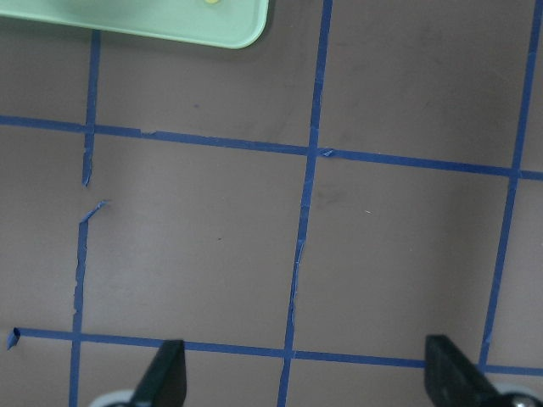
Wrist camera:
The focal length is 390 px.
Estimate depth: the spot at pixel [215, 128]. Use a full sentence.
Looking through the camera, the spot at pixel [215, 128] is about 43.2 cm away.

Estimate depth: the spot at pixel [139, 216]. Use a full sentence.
Looking through the camera, the spot at pixel [139, 216] is about 43.9 cm away.

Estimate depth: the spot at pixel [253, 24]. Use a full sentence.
Looking through the camera, the spot at pixel [253, 24] is about 42.0 cm away.

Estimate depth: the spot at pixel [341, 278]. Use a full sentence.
Looking through the camera, the spot at pixel [341, 278] is about 45.7 cm away.

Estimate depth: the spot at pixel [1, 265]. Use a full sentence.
Looking through the camera, the spot at pixel [1, 265] is about 43.8 cm away.

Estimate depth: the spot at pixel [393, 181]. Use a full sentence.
Looking through the camera, the spot at pixel [393, 181] is about 44.7 cm away.

